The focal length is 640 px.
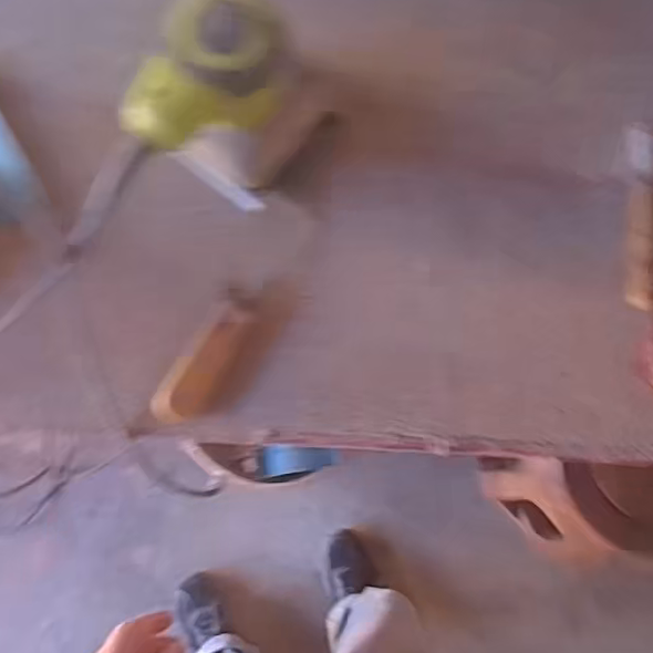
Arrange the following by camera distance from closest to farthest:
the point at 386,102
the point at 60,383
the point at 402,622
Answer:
1. the point at 60,383
2. the point at 386,102
3. the point at 402,622

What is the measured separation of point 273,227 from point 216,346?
102mm

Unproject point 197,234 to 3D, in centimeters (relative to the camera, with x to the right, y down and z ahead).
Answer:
(-10.2, -7.3, 52.1)

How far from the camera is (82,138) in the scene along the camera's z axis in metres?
0.550

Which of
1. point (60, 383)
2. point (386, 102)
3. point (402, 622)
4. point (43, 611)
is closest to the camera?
point (60, 383)

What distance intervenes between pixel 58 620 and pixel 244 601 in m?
0.335

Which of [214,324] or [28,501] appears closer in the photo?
[214,324]

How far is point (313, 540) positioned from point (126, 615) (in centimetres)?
36.6

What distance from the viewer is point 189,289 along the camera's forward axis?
522 mm

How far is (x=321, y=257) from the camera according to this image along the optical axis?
1.661 feet

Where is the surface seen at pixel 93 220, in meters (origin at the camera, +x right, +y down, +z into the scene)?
(-0.146, -0.066, 0.418)

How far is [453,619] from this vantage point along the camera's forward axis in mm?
1228

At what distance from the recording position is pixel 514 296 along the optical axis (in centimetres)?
48.4

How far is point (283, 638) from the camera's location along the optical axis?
1.199 m

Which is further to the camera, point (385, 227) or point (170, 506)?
point (170, 506)

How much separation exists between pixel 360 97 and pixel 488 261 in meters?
0.166

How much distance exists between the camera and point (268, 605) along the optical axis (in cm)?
120.7

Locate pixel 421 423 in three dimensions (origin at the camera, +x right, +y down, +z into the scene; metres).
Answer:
(0.073, 0.074, 0.479)

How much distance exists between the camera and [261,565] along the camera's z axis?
1.210m

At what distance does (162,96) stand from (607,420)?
381 millimetres

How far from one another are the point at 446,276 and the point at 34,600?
1067 millimetres

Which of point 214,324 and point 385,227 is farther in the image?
point 385,227

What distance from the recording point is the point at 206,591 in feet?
3.853
